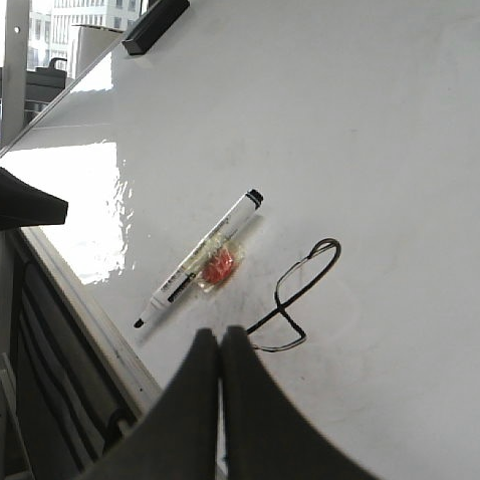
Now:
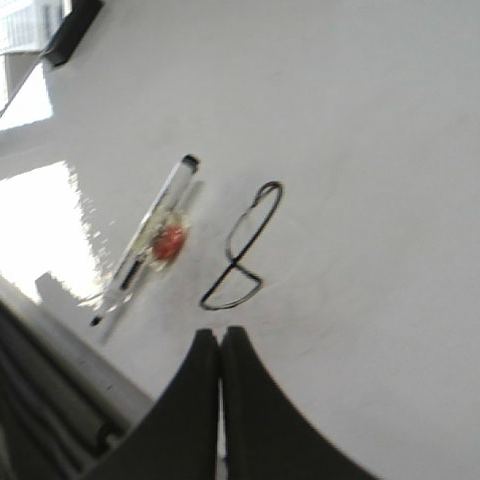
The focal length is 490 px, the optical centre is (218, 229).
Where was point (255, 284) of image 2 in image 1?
[298, 336]
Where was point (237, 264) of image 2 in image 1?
[283, 310]
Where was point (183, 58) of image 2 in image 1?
[264, 83]
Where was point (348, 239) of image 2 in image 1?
[397, 320]
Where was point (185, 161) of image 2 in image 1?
[249, 195]
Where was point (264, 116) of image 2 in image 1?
[335, 170]
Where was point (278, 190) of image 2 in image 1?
[335, 249]
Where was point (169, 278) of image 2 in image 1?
[214, 302]
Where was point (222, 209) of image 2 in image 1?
[277, 250]
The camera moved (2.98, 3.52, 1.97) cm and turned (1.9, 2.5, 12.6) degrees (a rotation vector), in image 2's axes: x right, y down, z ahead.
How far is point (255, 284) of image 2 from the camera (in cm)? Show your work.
In image 1: (298, 336)
Lens distortion: small
With the camera's turn undone = (298, 336) rotated by (-1.9, -2.5, -12.6) degrees = (300, 334)
Parallax in y = 334 - 284 = 50 px
Pixels from centre = 334 - 229 = 105 px
Depth = (focal length × move down - pixels from centre × move ahead) / parallax = (490 × 3.52 - 105 × 1.97) / 50 = (1724.8 - 206.85) / 50 = 1517.95 / 50 = 30.4 cm
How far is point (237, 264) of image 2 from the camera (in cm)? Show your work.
In image 1: (283, 310)
Lens distortion: small
With the camera's turn undone = (283, 310) rotated by (-1.9, -2.5, -12.6) degrees = (280, 312)
Parallax in y = 312 - 264 = 48 px
Pixels from centre = 312 - 229 = 83 px
Depth = (focal length × move down - pixels from centre × move ahead) / parallax = (490 × 3.52 - 83 × 1.97) / 48 = (1724.8 - 163.51) / 48 = 1561.29 / 48 = 32.5 cm
